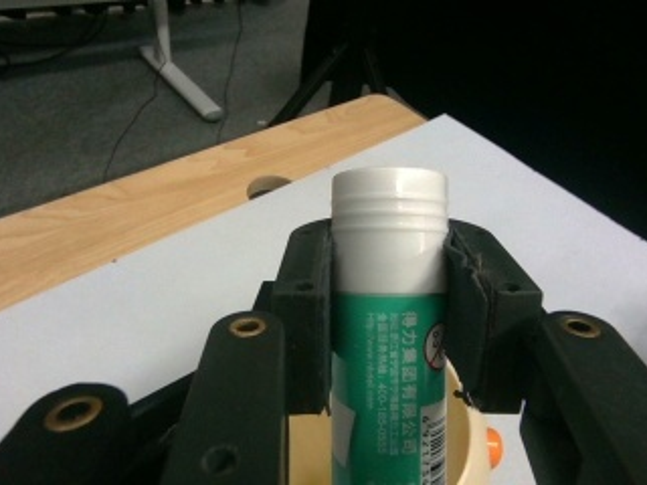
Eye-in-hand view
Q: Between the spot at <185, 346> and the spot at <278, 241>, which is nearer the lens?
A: The spot at <185, 346>.
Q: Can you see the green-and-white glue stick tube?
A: Yes.
